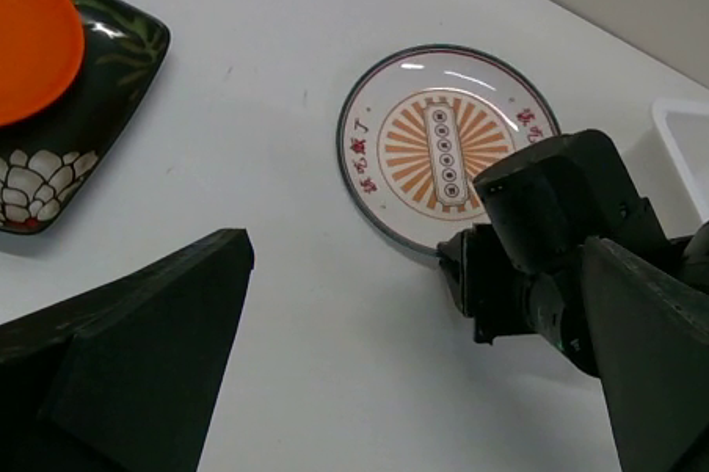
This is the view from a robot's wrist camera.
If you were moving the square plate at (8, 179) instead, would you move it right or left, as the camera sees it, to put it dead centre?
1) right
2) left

1

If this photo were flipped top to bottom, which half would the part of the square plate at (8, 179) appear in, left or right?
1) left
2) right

1

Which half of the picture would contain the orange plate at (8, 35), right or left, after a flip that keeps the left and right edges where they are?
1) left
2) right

1

